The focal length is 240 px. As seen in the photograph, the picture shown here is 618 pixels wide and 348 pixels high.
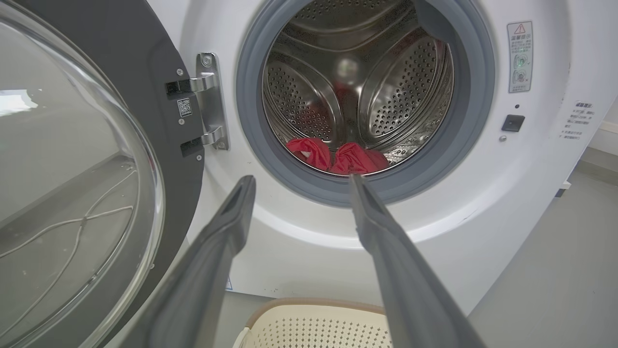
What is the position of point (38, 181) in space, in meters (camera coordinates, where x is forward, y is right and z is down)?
(0.199, -0.236, 0.013)

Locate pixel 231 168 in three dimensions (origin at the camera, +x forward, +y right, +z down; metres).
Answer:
(0.407, -0.130, 0.002)

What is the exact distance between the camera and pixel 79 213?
23.3cm

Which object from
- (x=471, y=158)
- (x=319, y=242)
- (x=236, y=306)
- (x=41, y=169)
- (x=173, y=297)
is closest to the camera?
(x=173, y=297)

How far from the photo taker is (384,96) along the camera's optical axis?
0.692 metres

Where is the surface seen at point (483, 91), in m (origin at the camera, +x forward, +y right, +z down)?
(0.294, 0.220, -0.095)

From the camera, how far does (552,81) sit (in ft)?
0.894

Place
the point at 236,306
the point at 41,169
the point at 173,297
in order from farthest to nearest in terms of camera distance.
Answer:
the point at 236,306
the point at 41,169
the point at 173,297

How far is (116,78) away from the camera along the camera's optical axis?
22.0cm

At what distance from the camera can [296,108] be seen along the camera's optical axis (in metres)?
0.742

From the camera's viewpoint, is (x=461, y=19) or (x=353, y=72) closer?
(x=461, y=19)

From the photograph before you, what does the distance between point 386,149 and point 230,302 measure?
0.599m

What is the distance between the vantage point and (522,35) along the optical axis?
0.261 meters

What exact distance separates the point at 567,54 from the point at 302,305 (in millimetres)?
518

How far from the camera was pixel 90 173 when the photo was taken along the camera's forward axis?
0.738 ft

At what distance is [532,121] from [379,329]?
42.0 centimetres

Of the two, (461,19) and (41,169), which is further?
(461,19)

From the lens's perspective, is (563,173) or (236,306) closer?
(563,173)

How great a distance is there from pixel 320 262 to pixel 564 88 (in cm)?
44.3

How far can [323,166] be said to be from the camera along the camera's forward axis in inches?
21.92

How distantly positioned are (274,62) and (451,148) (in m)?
0.529

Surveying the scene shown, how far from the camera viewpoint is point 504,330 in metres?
0.532

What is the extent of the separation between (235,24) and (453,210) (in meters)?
0.424
